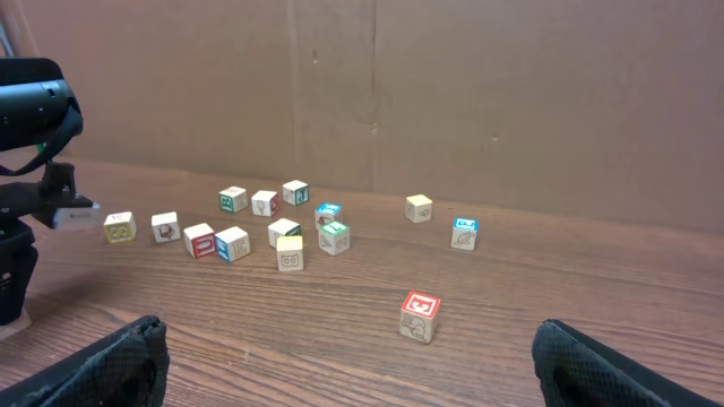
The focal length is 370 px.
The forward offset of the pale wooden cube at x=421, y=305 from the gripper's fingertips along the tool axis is 8 in.
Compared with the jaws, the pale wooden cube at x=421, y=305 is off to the right.
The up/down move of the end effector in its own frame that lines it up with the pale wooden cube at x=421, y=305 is 6 in down.
